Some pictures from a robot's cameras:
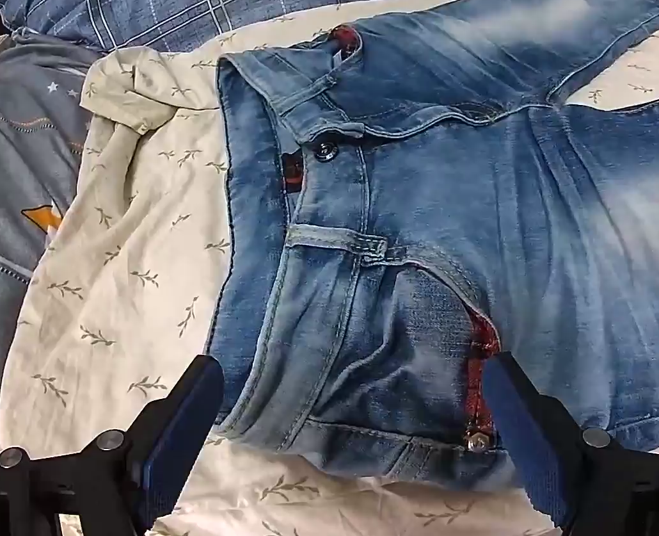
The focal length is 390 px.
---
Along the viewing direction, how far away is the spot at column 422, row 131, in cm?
About 26.5 cm.
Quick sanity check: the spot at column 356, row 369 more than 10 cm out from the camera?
yes
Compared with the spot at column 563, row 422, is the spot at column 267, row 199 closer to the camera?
no
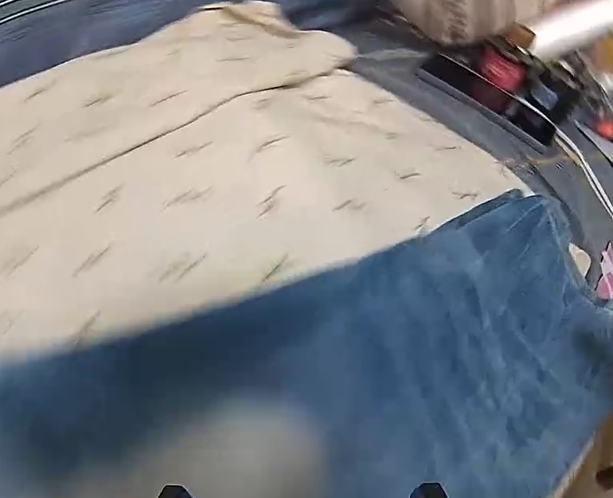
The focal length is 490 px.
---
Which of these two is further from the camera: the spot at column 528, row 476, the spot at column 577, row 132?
The spot at column 577, row 132 is the farther one.
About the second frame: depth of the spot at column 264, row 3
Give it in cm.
The camera is 49.1 cm from the spot at column 264, row 3.
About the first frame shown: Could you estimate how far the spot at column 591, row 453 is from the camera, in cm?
The camera is 6.3 cm from the spot at column 591, row 453.
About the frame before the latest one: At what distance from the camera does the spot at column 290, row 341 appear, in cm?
It's 19.4 cm away.
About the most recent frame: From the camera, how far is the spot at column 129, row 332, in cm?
30.0 cm from the camera.
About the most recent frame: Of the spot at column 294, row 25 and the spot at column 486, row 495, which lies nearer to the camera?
I'd say the spot at column 486, row 495.
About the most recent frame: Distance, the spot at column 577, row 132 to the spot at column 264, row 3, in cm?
approx 48.0 cm
